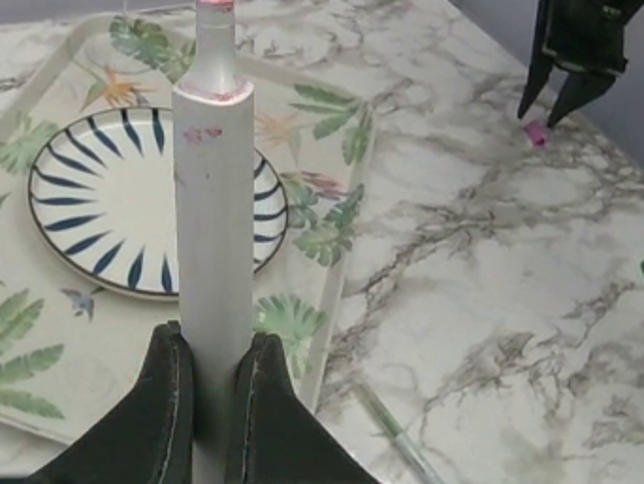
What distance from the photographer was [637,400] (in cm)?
60.6

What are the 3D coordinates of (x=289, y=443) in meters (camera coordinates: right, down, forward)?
(-0.004, 0.025, 0.090)

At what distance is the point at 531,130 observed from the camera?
2.693 ft

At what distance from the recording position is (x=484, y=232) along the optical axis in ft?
2.260

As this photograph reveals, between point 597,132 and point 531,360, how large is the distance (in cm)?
36.6

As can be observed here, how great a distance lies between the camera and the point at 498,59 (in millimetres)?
905

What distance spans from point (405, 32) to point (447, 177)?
24.6 cm

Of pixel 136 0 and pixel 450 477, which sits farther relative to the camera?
pixel 136 0

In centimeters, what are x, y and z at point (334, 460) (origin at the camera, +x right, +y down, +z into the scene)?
(0.1, 2.5, 8.5)

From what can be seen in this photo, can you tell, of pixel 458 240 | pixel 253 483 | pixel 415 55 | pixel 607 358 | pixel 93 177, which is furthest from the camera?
pixel 415 55

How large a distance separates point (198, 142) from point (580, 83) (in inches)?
27.83

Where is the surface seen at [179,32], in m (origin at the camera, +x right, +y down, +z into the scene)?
(-0.144, -0.210, 0.735)

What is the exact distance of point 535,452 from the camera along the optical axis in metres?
0.543

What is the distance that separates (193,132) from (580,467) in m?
0.517

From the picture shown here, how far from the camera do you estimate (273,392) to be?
10.9 cm

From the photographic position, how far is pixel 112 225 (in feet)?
1.792

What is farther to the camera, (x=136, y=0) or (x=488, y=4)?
(x=488, y=4)

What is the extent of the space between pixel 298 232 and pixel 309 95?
0.191 meters

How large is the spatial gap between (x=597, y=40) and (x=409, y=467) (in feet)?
1.491

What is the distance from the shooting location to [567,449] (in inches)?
21.82

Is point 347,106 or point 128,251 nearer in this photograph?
point 128,251

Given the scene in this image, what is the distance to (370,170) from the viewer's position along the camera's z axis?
0.701 m

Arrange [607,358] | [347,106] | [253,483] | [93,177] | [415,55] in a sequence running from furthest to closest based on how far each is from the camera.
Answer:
1. [415,55]
2. [347,106]
3. [607,358]
4. [93,177]
5. [253,483]
